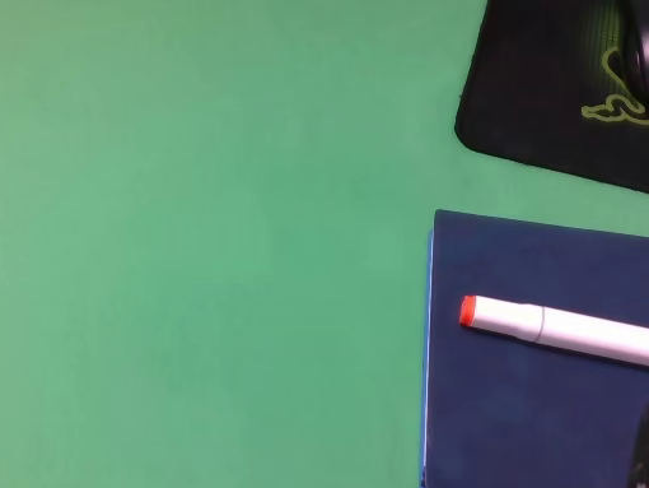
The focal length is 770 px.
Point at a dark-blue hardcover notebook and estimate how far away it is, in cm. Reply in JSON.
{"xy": [530, 428], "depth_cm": 36.4}
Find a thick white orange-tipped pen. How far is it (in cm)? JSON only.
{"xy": [541, 325], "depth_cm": 37.7}
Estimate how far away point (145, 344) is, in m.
0.391
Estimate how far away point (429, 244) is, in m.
0.414
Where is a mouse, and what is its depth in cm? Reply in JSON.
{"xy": [648, 0], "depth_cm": 49.5}
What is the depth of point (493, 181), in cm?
45.3
